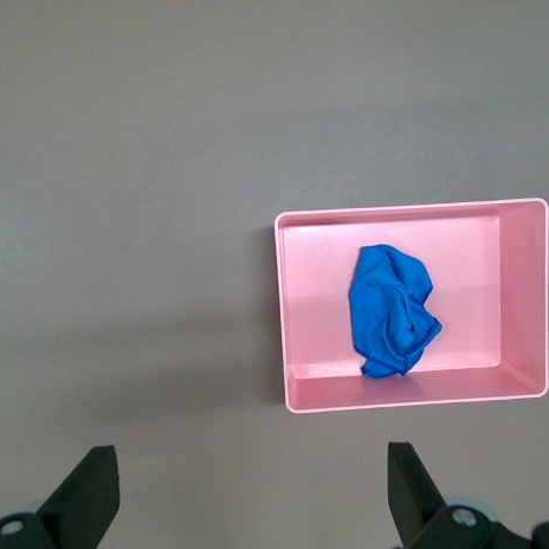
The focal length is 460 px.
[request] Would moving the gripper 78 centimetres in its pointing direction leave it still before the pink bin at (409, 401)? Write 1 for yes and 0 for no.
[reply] 0
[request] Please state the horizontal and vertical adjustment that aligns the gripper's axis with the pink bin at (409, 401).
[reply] 16.5 centimetres to the right / 12.2 centimetres down
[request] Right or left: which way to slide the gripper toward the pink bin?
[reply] right
